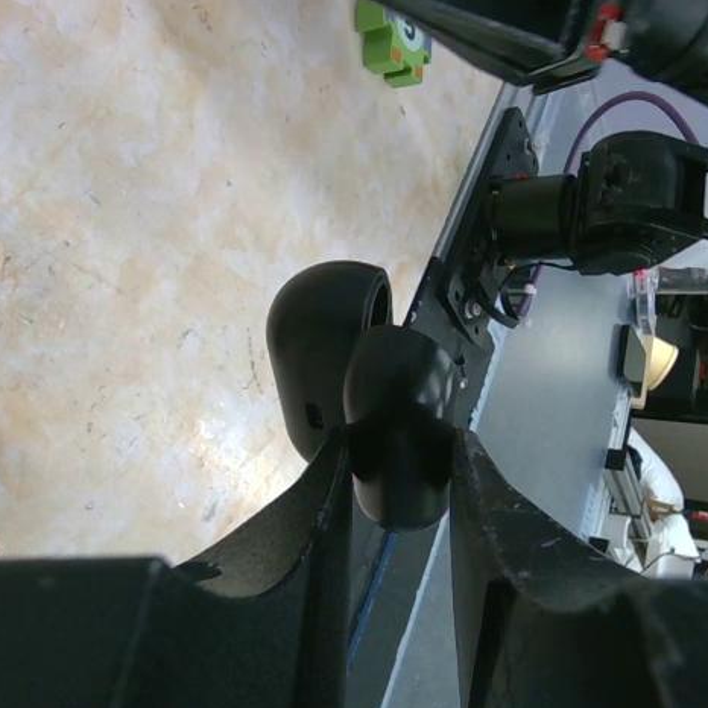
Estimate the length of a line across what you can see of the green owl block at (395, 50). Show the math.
True size ≈ 4.4 cm
Edge pixels: (356, 28), (423, 66)
Size in pixels = √((423 - 356)² + (66 - 28)²) = 77 px
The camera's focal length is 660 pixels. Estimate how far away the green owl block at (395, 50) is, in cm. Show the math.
Distance = focal length · true size / size in pixels = 660 · 4.4 / 77 = 37.7 cm
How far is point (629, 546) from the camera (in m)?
0.990
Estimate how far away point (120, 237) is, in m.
0.240
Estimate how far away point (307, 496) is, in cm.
10.3
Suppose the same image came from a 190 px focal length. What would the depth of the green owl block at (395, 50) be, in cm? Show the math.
Distance = focal length · true size / size in pixels = 190 · 4.4 / 77 = 10.9 cm
